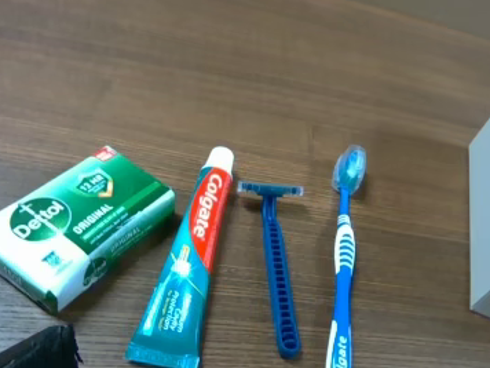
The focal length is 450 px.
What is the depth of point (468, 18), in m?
0.61
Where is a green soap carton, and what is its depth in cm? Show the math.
Position in the image: (52, 241)
Endpoints: (5, 277), (140, 168)
Size in pixels = √((140 - 5)² + (277 - 168)²) = 174 px
Real size ≈ 8.6 cm
Depth = focal length × real size / size in pixels = 450 × 8.6 / 174 = 22.2 cm
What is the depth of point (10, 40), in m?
0.35
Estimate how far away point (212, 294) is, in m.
0.25
